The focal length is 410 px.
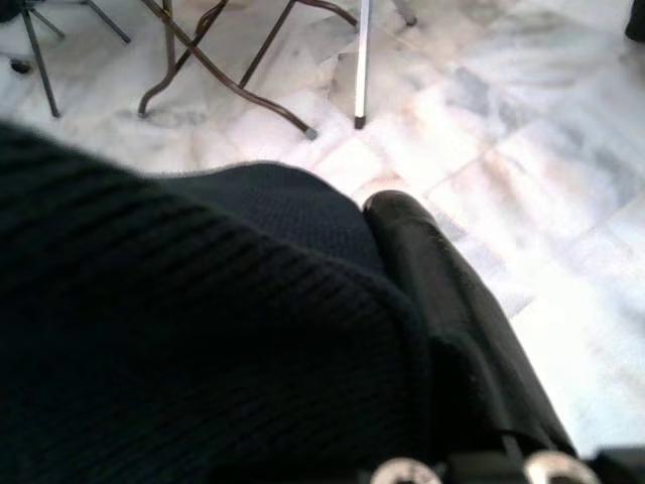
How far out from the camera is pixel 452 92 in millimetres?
1035

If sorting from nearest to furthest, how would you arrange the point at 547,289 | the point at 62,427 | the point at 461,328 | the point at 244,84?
1. the point at 62,427
2. the point at 461,328
3. the point at 547,289
4. the point at 244,84

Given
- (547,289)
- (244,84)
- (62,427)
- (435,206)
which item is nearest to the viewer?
(62,427)

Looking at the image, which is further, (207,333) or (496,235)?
(496,235)

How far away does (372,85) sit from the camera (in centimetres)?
111.7

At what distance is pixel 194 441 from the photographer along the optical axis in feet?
0.222

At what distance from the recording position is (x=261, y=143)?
1097 millimetres

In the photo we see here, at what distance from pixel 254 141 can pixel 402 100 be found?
1.342 feet

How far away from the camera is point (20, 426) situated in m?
0.057

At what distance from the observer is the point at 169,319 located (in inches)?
2.52

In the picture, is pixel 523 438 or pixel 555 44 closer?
pixel 523 438

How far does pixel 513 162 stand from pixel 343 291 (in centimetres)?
92.6

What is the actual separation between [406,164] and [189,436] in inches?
36.63

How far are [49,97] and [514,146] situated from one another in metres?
1.460

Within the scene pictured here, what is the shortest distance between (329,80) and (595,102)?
667 millimetres

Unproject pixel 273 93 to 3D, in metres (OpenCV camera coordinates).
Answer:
(-0.159, -0.420, 1.198)

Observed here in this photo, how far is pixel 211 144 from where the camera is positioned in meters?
1.140

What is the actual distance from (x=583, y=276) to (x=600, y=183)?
21.8 cm

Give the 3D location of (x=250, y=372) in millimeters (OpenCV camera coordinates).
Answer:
(-14, 25, 73)

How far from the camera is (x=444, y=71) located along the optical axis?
42.58 inches

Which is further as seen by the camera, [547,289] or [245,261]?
[547,289]

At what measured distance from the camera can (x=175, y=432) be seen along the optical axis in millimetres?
66

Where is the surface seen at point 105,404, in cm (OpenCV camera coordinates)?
(-3.3, 2.5, 6.0)
